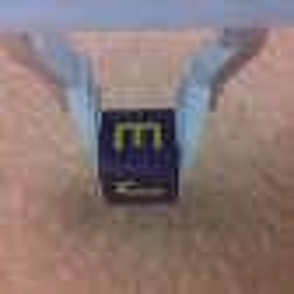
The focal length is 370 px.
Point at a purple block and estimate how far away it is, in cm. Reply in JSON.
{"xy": [138, 152], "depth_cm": 17.1}
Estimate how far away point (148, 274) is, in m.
0.202
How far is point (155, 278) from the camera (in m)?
0.200
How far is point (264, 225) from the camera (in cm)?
21.2
